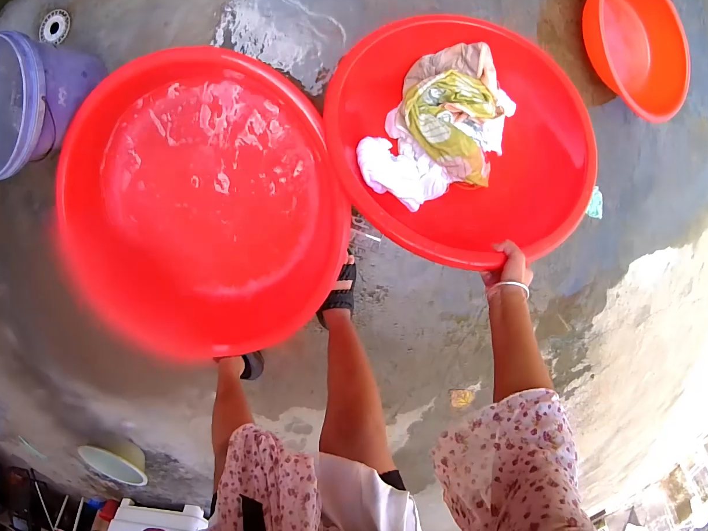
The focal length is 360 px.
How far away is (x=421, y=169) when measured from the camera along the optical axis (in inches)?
27.81

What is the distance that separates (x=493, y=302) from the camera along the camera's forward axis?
494 mm

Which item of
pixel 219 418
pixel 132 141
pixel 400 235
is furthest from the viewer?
pixel 219 418

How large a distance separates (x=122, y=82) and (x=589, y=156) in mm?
931

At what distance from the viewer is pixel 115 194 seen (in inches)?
29.19

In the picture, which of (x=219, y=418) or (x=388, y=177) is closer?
(x=388, y=177)

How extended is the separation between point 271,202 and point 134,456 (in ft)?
4.640

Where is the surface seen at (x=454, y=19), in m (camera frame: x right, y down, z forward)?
(0.209, -0.465, 0.551)

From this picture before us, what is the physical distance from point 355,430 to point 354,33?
0.800 meters

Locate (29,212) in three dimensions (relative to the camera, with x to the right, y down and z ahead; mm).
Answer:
(-934, -152, 711)

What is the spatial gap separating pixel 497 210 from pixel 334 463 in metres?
0.539

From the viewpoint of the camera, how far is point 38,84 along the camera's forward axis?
38.2 centimetres

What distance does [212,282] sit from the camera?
2.986ft

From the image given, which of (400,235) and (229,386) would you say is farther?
(229,386)

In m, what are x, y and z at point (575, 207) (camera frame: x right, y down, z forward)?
(0.389, -0.097, 0.535)

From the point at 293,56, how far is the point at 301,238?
0.435 meters

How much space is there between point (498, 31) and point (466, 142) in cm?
24.7

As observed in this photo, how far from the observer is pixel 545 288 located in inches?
41.56

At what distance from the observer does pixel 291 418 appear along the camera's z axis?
4.253 ft

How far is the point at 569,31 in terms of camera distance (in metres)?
0.705

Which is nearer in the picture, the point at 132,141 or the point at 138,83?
the point at 138,83

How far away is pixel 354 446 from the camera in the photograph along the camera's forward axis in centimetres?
52.1

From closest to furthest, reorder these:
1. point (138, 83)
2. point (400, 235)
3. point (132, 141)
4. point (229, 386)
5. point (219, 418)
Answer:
point (400, 235)
point (138, 83)
point (132, 141)
point (219, 418)
point (229, 386)
